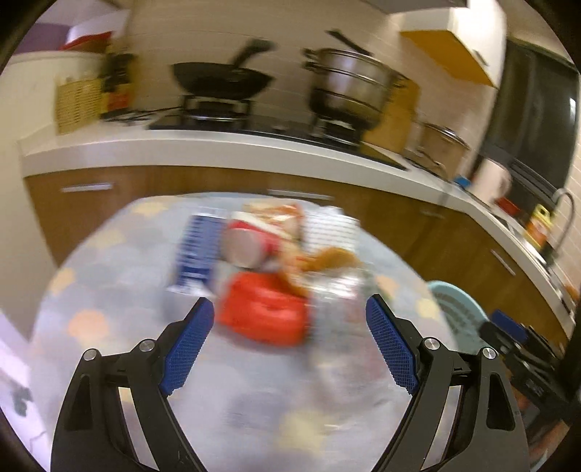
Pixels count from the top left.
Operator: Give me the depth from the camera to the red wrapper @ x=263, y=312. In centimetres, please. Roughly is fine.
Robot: I'd say 19 centimetres.
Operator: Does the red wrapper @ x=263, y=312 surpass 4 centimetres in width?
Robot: Yes.
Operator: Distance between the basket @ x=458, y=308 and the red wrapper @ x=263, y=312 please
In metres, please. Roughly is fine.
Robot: Approximately 0.57 metres.
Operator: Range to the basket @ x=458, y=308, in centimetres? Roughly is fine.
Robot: Roughly 46 centimetres.
